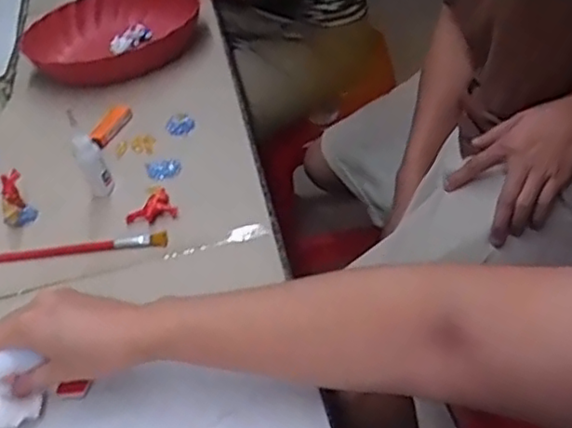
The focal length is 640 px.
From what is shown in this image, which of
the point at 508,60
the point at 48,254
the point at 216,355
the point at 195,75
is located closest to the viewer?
the point at 216,355

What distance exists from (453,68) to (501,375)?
56.6cm

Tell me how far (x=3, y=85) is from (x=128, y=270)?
1.458 ft

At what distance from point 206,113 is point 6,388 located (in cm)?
39.4

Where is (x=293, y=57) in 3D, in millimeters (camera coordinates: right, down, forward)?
(14, -274, 1152)

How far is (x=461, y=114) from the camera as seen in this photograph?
0.818m

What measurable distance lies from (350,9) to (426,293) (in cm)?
90.7

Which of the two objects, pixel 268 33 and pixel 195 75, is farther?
pixel 268 33

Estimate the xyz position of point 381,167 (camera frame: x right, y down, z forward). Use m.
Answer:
(0.153, -0.073, 1.027)

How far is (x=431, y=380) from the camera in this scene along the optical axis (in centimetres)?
35.3

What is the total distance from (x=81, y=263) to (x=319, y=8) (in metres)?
0.714

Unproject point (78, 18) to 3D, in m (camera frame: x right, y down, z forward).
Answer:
(-0.303, -0.286, 0.986)

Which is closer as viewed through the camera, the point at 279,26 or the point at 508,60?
the point at 508,60

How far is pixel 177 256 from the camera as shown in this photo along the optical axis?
0.568 m

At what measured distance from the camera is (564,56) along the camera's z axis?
24.18 inches

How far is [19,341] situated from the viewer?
426mm

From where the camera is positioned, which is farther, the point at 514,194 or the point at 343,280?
the point at 514,194

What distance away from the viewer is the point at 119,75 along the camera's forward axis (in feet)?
2.775

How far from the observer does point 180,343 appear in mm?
418

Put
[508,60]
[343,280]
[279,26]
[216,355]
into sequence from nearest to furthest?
[343,280] < [216,355] < [508,60] < [279,26]

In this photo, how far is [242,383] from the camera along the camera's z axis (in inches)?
17.51

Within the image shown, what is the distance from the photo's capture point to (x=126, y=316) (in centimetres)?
42.6

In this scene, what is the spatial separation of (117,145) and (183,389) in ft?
1.198
